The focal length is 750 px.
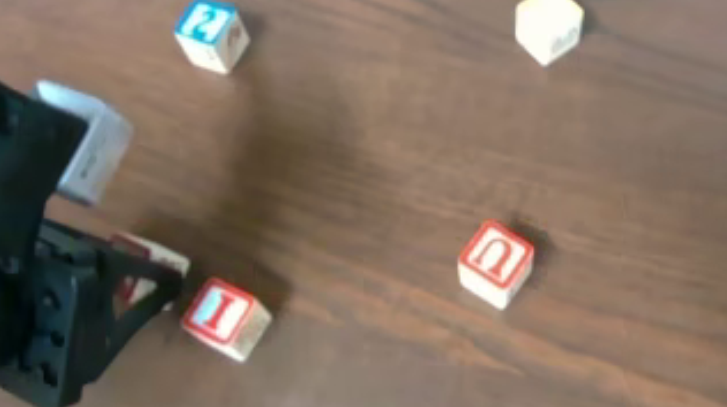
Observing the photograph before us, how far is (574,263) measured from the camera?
409mm

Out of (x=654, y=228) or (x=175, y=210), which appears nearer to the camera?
(x=654, y=228)

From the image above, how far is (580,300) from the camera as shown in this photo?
40.0cm

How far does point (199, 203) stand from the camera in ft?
1.530

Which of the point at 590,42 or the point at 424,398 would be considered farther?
the point at 590,42

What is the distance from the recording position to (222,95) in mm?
499

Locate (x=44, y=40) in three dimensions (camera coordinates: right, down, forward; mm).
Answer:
(-210, -108, 543)

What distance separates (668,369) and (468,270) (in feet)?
0.392

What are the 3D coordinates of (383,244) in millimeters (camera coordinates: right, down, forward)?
(13, 24, 434)

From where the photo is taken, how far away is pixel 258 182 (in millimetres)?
466

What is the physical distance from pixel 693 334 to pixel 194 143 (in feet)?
1.045

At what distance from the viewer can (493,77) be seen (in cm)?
47.4

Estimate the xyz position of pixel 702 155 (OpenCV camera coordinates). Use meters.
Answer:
(0.203, -0.030, 0.426)

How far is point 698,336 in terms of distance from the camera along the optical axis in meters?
0.379

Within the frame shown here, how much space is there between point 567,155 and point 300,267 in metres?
0.171

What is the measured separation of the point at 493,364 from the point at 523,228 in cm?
8.2

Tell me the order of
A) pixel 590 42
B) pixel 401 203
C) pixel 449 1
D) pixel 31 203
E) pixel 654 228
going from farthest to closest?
pixel 449 1 > pixel 590 42 > pixel 401 203 > pixel 654 228 > pixel 31 203

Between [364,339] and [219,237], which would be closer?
[364,339]

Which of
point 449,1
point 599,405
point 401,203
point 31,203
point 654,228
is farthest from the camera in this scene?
point 449,1

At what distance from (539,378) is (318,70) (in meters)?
0.243

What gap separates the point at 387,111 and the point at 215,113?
110 millimetres

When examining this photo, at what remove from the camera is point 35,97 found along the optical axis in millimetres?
331

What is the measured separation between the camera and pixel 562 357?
38.7 cm
